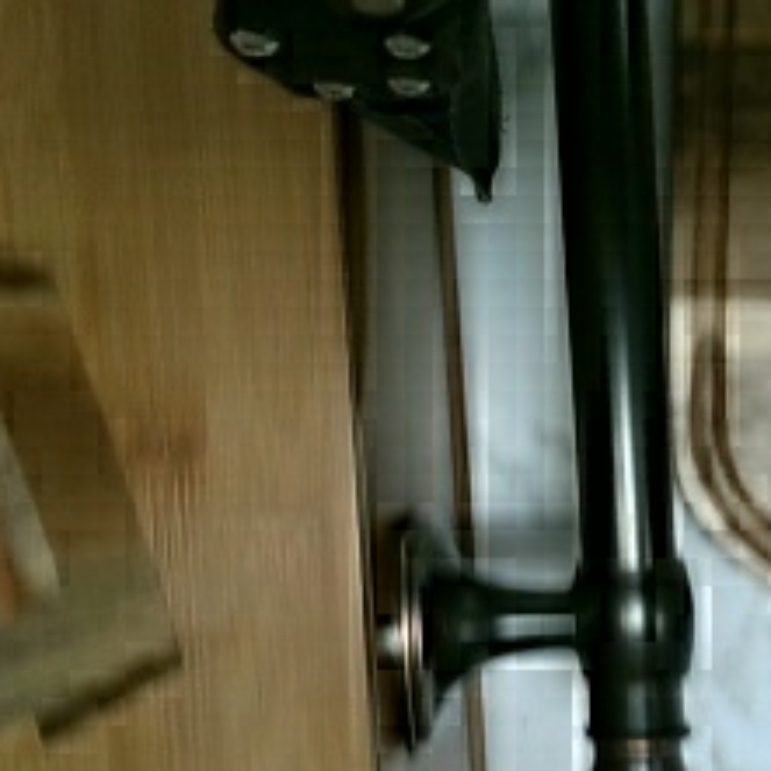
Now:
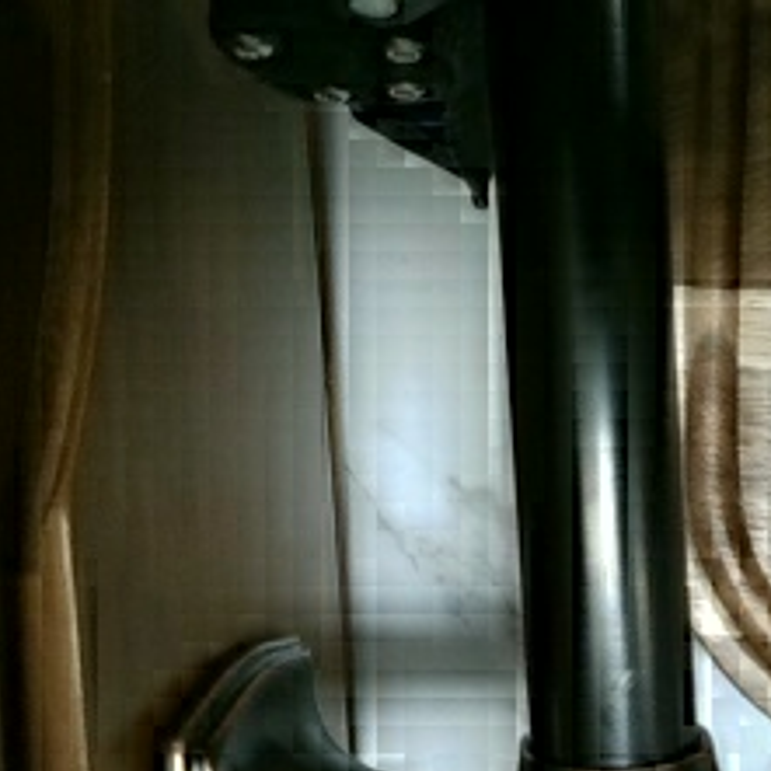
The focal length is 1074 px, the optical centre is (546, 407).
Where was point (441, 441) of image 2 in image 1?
[530, 405]
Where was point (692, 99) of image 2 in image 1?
[692, 181]
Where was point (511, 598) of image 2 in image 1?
[578, 509]
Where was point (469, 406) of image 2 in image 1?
[548, 382]
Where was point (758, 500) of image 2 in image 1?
[739, 439]
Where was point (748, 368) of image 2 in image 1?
[732, 351]
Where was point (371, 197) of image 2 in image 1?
[482, 245]
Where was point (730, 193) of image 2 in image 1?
[718, 241]
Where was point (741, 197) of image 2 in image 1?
[725, 243]
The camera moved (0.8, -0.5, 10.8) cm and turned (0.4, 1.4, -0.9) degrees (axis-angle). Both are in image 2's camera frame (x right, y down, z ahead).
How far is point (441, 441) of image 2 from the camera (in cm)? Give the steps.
Same point in image 1: (530, 405)
Lens distortion: small
Corrected for the turn = (530, 405) rotated by (-0.4, -1.4, 0.9) degrees = (504, 412)
Disparity in x = 504 - 441 = 63 px
Pixels from centre = 504 - 546 = -42 px
Depth = (focal length * move right - pixels from centre * move ahead) / disparity = (1074 * 0.8 - (-42) * 10.8) / 63 = (859.2 - (-453.6)) / 63 = 1312.8 / 63 = 20.8 cm
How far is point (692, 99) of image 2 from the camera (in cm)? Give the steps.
Same point in image 1: (692, 181)
Lens distortion: small
Corrected for the turn = (692, 181) rotated by (-0.4, -1.4, 0.9) degrees = (669, 192)
Disparity in y = 192 - 99 = 93 px
Pixels from centre = 192 - 407 = -215 px
Depth = (focal length * move down - pixels from centre * move ahead) / disparity = (1074 * (-0.5) - (-215) * 10.8) / 93 = (-537 - (-2322)) / 93 = 1785 / 93 = 19.2 cm
